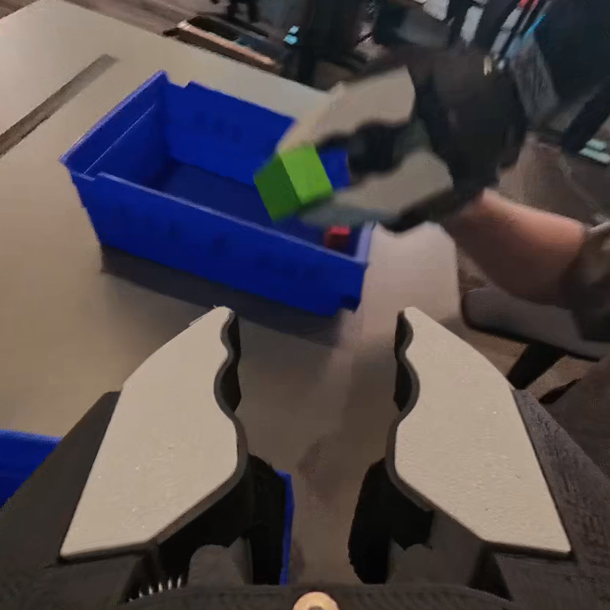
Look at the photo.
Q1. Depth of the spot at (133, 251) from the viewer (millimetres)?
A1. Around 445 millimetres.

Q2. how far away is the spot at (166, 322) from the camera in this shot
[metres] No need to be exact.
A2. Maybe 0.41 metres.

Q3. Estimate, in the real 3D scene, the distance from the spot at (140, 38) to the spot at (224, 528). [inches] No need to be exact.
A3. Around 36 inches, point to point.

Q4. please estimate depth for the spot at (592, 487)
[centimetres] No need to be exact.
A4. Maybe 6 centimetres.

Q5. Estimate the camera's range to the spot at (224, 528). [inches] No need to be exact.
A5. It's about 3 inches away.

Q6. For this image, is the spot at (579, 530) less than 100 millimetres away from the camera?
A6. yes

